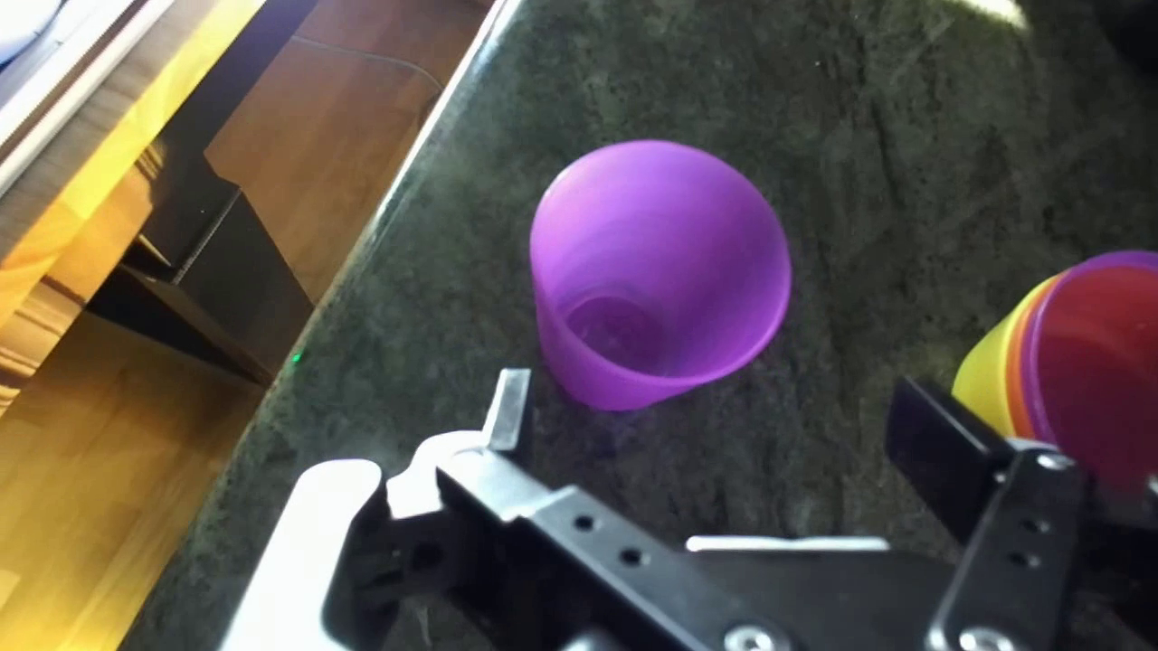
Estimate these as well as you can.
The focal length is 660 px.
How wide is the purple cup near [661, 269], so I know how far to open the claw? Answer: Something like 7.5 cm.
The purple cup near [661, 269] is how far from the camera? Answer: It's roughly 25.3 cm from the lens.
